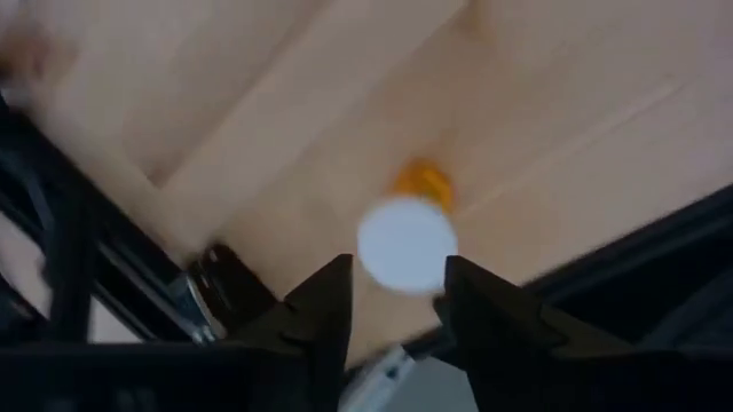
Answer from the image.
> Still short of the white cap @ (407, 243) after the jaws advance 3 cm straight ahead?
yes
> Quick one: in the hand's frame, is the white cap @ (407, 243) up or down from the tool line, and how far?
2.0 cm down
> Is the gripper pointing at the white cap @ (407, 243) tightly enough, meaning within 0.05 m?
yes
